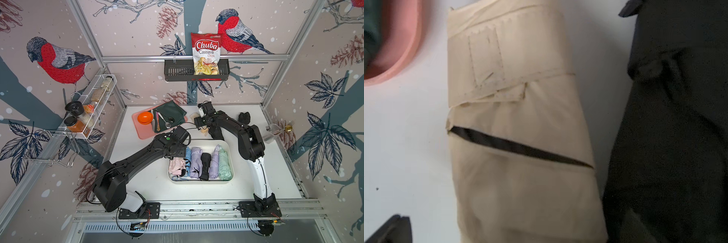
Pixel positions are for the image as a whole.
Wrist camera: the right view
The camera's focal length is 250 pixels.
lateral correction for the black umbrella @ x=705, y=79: right
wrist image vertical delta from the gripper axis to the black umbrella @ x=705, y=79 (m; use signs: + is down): -0.044
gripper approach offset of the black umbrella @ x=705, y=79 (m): 0.030
